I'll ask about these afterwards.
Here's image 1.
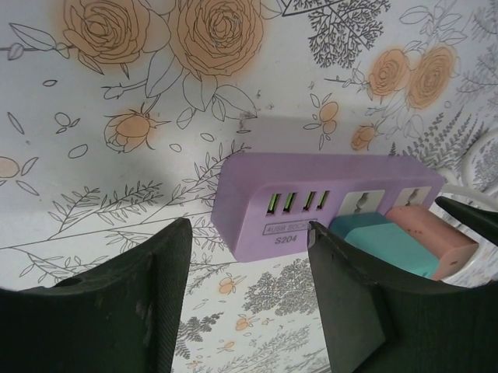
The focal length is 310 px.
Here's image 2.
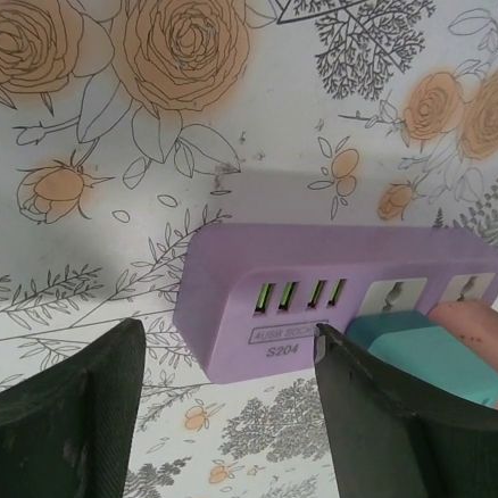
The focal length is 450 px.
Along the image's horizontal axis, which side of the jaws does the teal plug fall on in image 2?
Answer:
right
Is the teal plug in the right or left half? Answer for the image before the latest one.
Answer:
right
